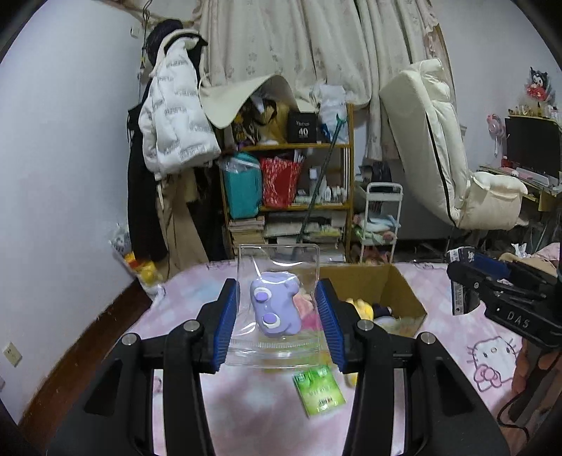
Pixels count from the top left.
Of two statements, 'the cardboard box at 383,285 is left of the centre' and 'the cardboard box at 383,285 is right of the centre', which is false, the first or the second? The first.
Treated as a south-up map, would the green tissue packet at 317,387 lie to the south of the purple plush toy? No.
